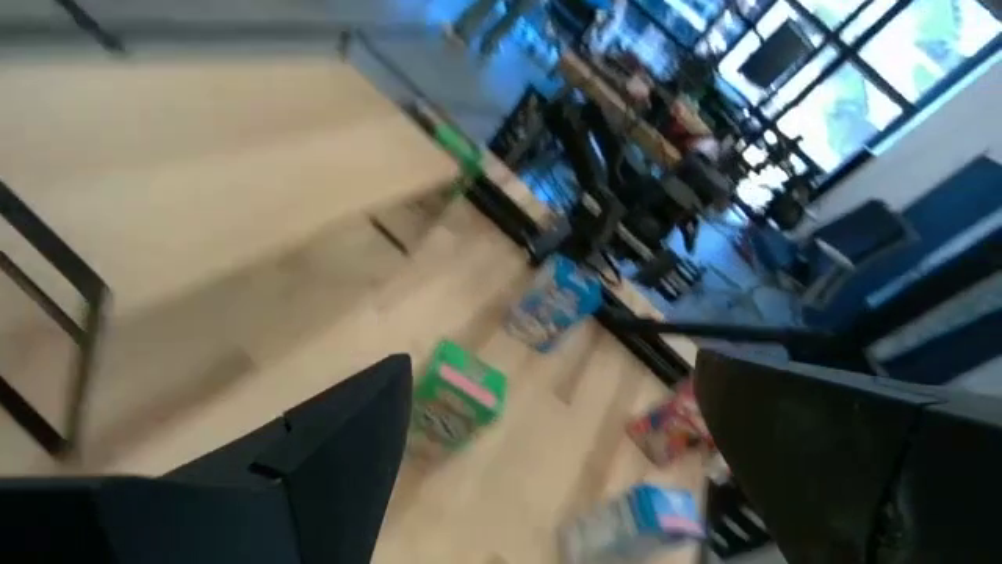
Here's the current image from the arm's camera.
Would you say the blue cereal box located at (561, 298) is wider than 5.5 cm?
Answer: yes
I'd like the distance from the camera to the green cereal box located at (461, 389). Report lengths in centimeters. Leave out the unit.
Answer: 40.5
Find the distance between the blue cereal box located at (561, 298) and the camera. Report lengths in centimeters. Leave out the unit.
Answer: 63.7
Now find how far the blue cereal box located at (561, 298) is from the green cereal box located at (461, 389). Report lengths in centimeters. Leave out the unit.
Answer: 26.3
